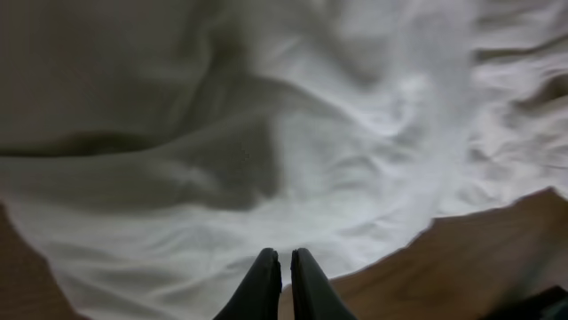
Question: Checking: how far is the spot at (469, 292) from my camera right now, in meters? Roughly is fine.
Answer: 0.35 meters.

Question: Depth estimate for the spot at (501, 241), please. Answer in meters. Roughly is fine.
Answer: 0.32 meters.

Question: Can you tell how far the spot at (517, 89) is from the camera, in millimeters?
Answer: 179 millimeters.

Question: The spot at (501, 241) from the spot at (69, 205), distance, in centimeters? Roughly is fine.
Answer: 39 centimeters.

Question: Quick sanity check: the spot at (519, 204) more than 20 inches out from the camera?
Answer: No.

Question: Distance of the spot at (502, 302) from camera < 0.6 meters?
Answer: Yes.

